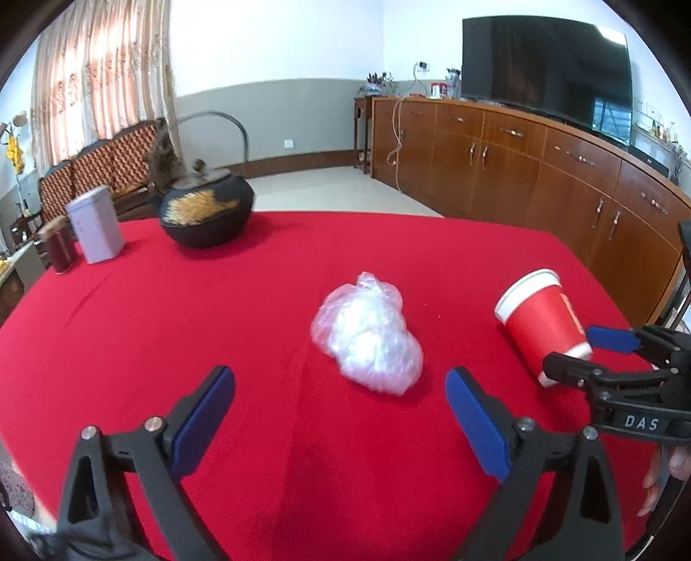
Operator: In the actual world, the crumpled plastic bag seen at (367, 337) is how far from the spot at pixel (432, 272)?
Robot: It comes to 6.4 inches.
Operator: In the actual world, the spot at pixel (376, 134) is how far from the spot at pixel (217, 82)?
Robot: It comes to 59.9 inches.
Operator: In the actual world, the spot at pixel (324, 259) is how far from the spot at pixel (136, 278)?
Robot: It comes to 10.5 inches.
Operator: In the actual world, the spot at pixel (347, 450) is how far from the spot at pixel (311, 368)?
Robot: It comes to 2.7 inches.
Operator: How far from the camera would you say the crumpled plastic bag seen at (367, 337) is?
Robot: Roughly 6.4 inches from the viewpoint.
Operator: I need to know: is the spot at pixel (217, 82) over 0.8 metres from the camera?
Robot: yes
